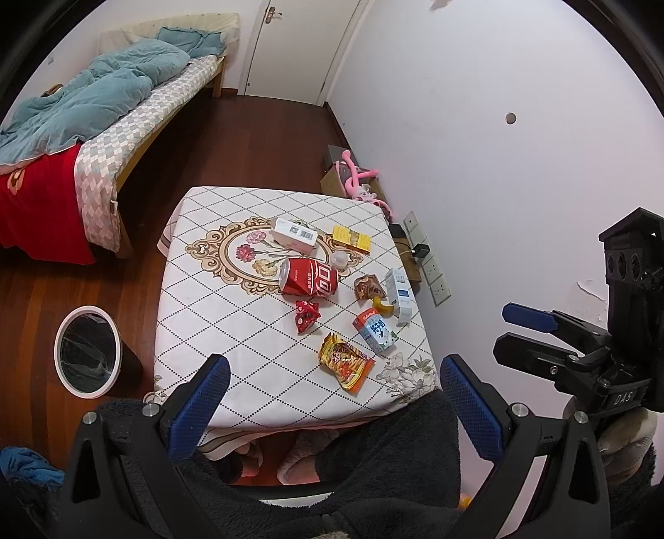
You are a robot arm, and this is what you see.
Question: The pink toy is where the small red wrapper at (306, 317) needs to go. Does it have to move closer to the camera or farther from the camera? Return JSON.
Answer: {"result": "farther"}

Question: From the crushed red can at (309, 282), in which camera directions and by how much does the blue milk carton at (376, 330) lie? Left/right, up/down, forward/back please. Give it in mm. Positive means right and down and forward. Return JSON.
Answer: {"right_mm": 128, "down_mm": 93, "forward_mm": 4}

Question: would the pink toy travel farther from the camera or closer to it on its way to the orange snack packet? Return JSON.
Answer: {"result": "closer"}

